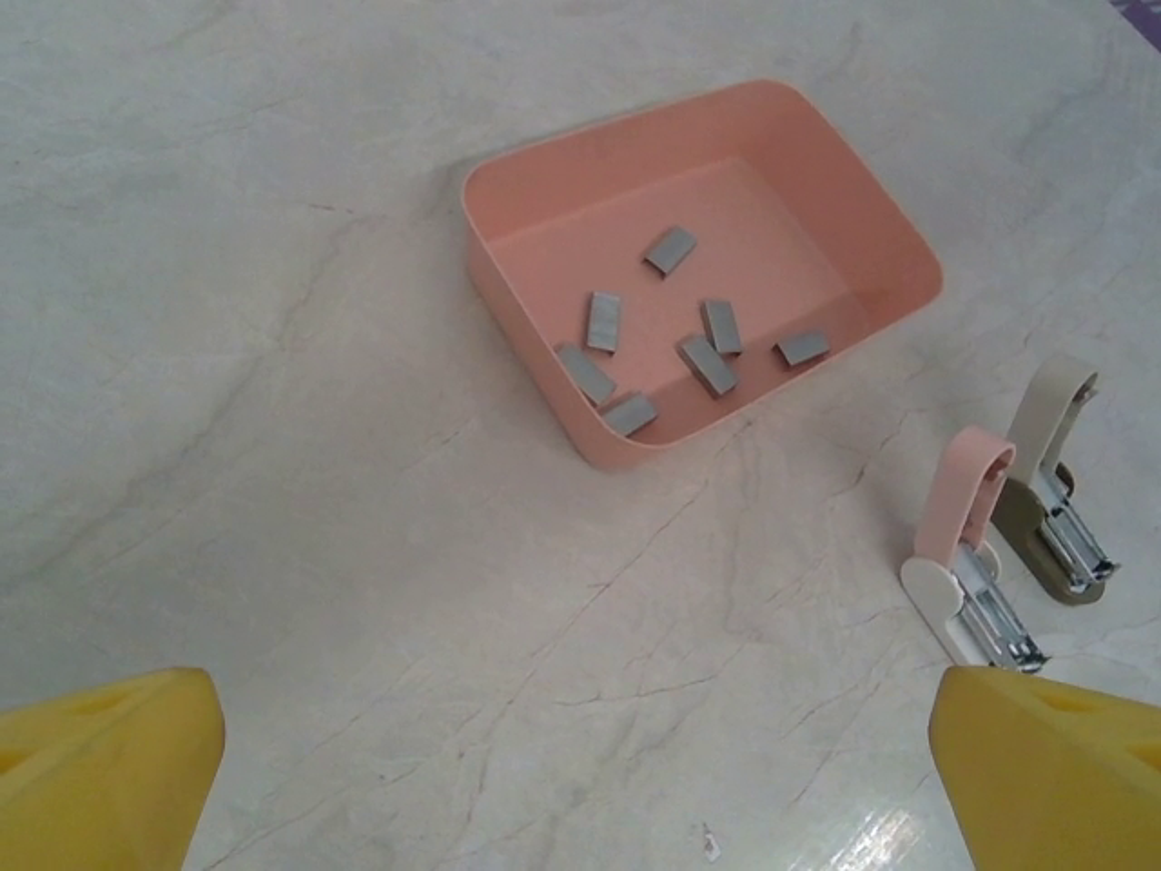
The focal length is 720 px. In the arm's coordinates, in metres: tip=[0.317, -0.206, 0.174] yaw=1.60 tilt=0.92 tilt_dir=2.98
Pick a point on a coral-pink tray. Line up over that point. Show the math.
Coral-pink tray: at (545, 363)
Where the gripper would land: (459, 750)
Offset right in the image ≈ 0.021 m
Offset up in the image ≈ 0.127 m
Image right, in the arm's axes = (cos(yaw), sin(yaw)) = (cos(1.60), sin(1.60)) = (-0.029, 1.000)
Image up, in the arm's axes = (-sin(yaw), cos(yaw)) = (-1.000, -0.029)
Move = offset right * image right + offset up * image up = 0.021 * (-0.029, 1.000) + 0.127 * (-1.000, -0.029) = (-0.128, 0.017) m
Target = tip + move = (0.317, -0.206) + (-0.128, 0.017) = (0.189, -0.189) m
Distance to move = sqrt((-0.128)^2 + 0.017^2) = 0.129 m
Lined up before moving (within 0.02 m)? 0.129 >= 0.02, so no
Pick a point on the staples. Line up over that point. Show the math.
Staples: at (708, 363)
Where the gripper would land: (459, 750)
Offset right in the image ≈ 0.094 m
Offset up in the image ≈ 0.149 m
Image right, in the arm's axes = (cos(yaw), sin(yaw)) = (cos(1.60), sin(1.60)) = (-0.029, 1.000)
Image up, in the arm's axes = (-sin(yaw), cos(yaw)) = (-1.000, -0.029)
Move = offset right * image right + offset up * image up = 0.094 * (-0.029, 1.000) + 0.149 * (-1.000, -0.029) = (-0.152, 0.090) m
Target = tip + move = (0.317, -0.206) + (-0.152, 0.090) = (0.165, -0.116) m
Distance to move = sqrt((-0.152)^2 + 0.090^2) = 0.177 m
Lined up before moving (within 0.02 m)? 0.177 >= 0.02, so no
